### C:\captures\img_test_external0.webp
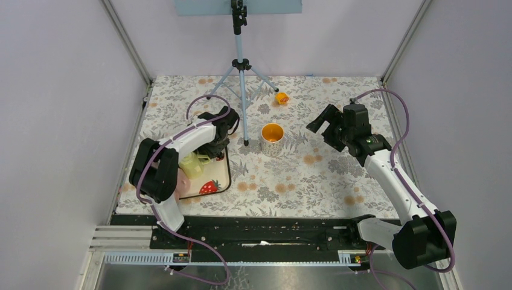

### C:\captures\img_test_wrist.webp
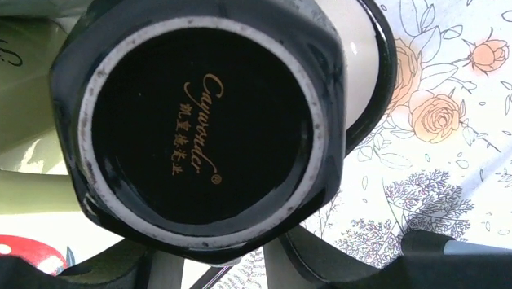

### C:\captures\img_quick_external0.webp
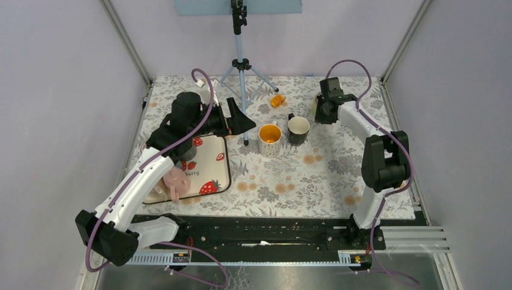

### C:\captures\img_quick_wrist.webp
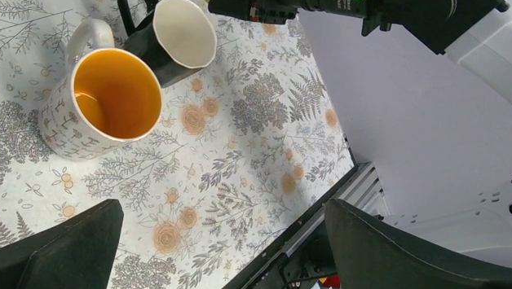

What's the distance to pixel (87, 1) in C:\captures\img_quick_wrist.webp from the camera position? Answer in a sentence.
The photo places pixel (87, 1) in C:\captures\img_quick_wrist.webp at a depth of 42.7 centimeters.
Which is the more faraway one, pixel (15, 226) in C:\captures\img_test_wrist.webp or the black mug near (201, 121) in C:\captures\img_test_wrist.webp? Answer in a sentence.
Checking pixel (15, 226) in C:\captures\img_test_wrist.webp against the black mug near (201, 121) in C:\captures\img_test_wrist.webp, the farther from the camera turns out to be pixel (15, 226) in C:\captures\img_test_wrist.webp.
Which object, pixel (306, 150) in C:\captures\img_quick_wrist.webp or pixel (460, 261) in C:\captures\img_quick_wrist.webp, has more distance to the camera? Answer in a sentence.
Measured from the camera, the farther of pixel (306, 150) in C:\captures\img_quick_wrist.webp and pixel (460, 261) in C:\captures\img_quick_wrist.webp is pixel (306, 150) in C:\captures\img_quick_wrist.webp.
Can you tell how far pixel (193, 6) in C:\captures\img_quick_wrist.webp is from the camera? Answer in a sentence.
The camera is separated from pixel (193, 6) in C:\captures\img_quick_wrist.webp by 40.2 centimeters.
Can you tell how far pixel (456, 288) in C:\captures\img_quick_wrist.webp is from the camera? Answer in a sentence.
Pixel (456, 288) in C:\captures\img_quick_wrist.webp appears at a camera distance of 6.7 centimeters.
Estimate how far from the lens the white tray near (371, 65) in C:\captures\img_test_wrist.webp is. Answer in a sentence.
The photo places the white tray near (371, 65) in C:\captures\img_test_wrist.webp at a depth of 16.9 centimeters.
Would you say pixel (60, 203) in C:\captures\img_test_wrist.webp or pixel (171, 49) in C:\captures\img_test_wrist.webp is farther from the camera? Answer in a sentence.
From the camera's viewpoint, the farther of pixel (60, 203) in C:\captures\img_test_wrist.webp and pixel (171, 49) in C:\captures\img_test_wrist.webp is pixel (60, 203) in C:\captures\img_test_wrist.webp.
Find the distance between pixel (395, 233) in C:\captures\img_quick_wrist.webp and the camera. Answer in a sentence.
Measured from the camera, pixel (395, 233) in C:\captures\img_quick_wrist.webp is 10.4 centimeters away.
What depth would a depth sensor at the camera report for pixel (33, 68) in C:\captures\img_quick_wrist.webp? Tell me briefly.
Pixel (33, 68) in C:\captures\img_quick_wrist.webp sits 36.6 centimeters from the camera.
